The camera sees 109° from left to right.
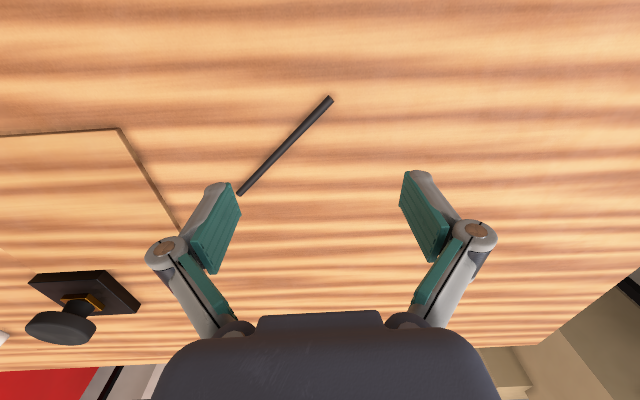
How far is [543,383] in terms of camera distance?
140.5 cm

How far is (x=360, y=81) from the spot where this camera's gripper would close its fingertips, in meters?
0.170

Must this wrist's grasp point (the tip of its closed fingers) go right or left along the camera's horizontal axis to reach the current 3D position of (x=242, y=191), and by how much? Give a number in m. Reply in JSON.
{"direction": "left", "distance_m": 0.106}

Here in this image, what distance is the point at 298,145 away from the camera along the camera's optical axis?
290 millimetres

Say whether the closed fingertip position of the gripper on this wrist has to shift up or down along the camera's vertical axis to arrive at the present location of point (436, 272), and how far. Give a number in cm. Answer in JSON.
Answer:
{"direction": "down", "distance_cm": 2.8}

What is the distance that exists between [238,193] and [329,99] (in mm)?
175

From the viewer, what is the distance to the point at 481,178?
328 millimetres

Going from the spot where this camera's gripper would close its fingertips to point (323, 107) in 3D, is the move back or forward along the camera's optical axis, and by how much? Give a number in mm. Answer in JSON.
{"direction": "forward", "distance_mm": 116}

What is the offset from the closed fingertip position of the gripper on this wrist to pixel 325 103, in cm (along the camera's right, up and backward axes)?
(0.7, 10.0, -11.4)

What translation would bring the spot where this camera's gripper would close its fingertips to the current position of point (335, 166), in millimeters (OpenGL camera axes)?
(22, 41, -174)

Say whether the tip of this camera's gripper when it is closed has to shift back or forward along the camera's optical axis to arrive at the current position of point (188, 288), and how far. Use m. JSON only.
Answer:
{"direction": "back", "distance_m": 0.057}

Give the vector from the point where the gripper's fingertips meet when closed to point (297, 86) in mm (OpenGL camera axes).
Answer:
(-23, 118, -112)

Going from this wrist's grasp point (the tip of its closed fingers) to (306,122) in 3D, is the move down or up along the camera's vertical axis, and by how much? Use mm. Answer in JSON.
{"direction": "up", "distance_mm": 84}

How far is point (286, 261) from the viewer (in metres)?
0.434

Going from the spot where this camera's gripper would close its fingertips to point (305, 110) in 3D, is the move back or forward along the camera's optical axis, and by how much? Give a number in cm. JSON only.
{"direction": "forward", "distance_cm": 12.8}

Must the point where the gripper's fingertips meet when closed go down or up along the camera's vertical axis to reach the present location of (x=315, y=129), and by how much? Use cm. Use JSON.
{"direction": "up", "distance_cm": 8.1}

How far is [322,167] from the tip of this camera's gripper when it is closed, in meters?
0.179

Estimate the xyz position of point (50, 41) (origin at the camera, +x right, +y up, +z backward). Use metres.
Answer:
(-0.255, 0.150, -0.219)
